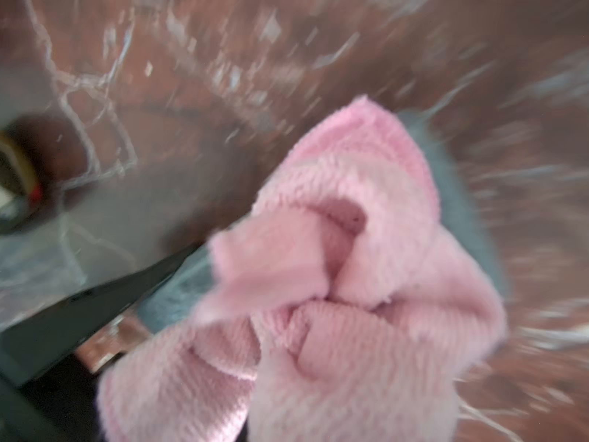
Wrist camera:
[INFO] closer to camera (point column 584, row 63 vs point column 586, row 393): point column 584, row 63
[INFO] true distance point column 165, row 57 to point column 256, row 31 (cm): 5
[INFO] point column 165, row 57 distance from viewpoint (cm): 11
